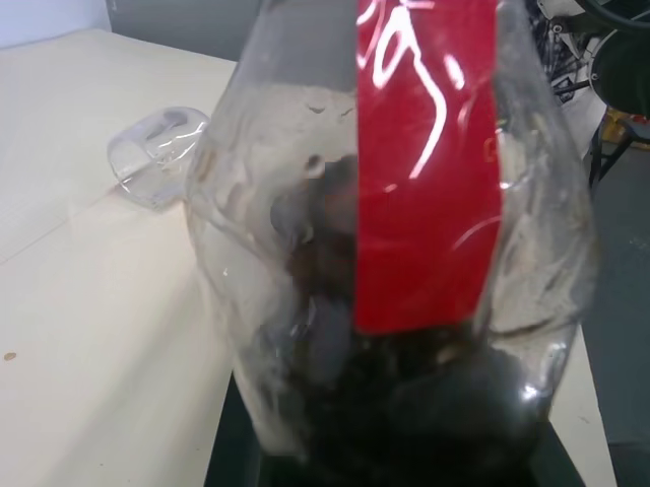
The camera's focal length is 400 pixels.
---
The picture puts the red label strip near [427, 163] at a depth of 7 centimeters.
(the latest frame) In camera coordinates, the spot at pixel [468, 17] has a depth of 8 centimeters.
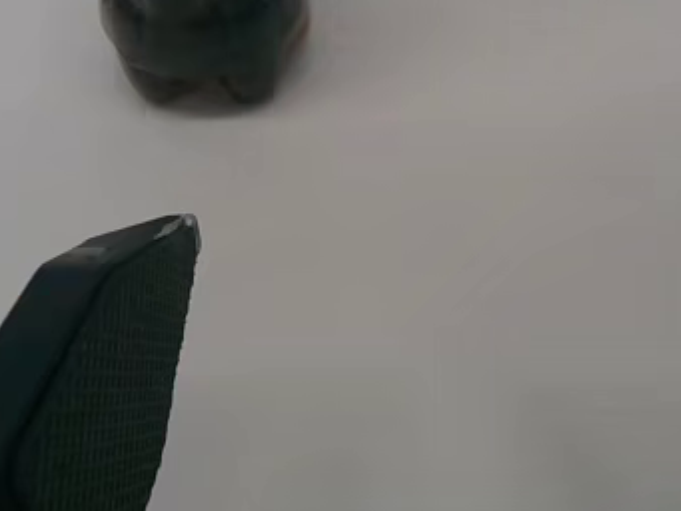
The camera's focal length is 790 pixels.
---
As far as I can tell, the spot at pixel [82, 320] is 7 centimeters from the camera.
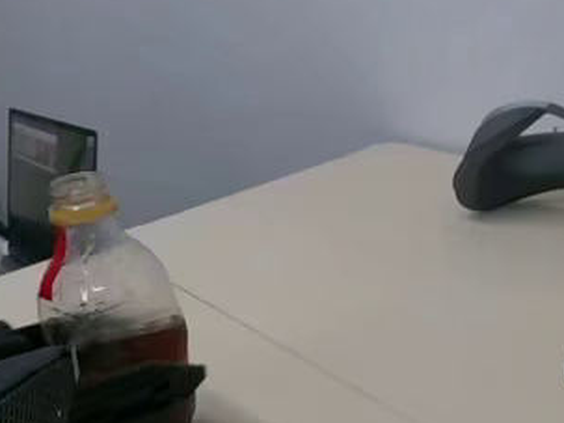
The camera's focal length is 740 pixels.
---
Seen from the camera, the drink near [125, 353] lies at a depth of 34 centimeters.
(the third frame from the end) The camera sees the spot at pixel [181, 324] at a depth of 25 centimeters.
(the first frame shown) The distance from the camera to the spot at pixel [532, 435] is 8 centimeters.
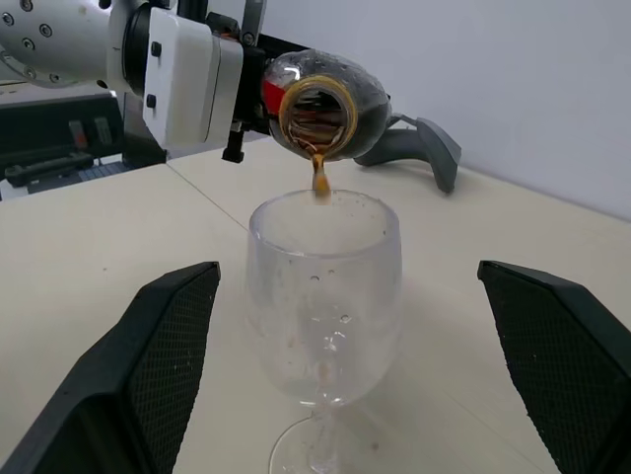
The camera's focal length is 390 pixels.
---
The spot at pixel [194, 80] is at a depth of 15 centimeters.
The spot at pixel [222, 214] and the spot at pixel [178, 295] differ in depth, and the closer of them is the spot at pixel [178, 295].
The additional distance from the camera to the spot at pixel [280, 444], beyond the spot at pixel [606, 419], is 19 centimeters.
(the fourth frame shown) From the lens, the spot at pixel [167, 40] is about 14 centimeters away.
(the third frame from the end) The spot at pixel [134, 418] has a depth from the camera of 8 centimeters.
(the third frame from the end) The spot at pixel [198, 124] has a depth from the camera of 21 centimeters.
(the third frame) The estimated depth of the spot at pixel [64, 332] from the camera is 33 centimeters.
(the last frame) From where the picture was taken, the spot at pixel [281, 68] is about 17 centimeters away.
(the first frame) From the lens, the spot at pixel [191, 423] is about 20 centimeters away.
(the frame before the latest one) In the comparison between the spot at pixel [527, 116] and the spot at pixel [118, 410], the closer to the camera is the spot at pixel [118, 410].
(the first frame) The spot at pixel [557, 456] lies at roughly 7 centimeters from the camera.
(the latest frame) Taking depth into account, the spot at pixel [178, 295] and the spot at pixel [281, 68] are 13 centimeters apart.
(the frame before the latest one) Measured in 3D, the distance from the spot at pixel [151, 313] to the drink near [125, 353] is 2 centimeters.
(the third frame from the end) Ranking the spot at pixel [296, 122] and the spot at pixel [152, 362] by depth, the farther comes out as the spot at pixel [296, 122].
